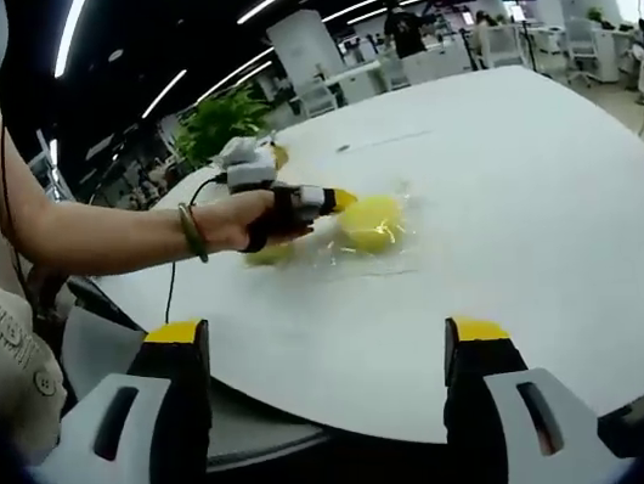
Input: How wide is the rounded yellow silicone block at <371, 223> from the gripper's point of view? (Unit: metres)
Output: 0.074 m
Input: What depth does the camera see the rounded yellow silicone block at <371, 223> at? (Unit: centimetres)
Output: 31.7 cm
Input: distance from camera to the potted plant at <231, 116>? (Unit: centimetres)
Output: 82.5 cm
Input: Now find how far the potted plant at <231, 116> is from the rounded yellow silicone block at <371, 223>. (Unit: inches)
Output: 28.7 in
